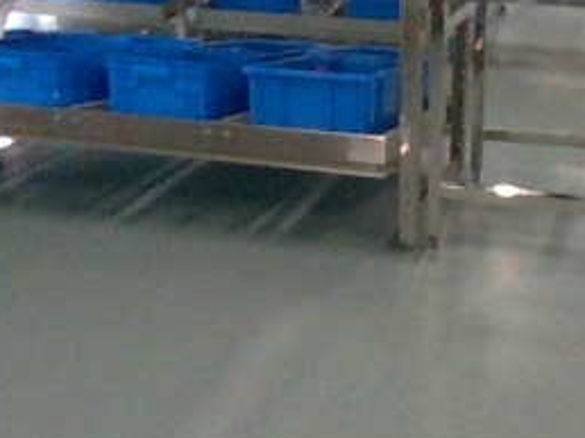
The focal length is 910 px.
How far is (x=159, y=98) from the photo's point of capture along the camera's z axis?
2657 millimetres

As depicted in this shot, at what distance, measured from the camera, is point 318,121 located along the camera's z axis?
246.1cm

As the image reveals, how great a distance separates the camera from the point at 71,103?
2773 millimetres

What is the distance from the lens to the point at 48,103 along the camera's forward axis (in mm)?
2755
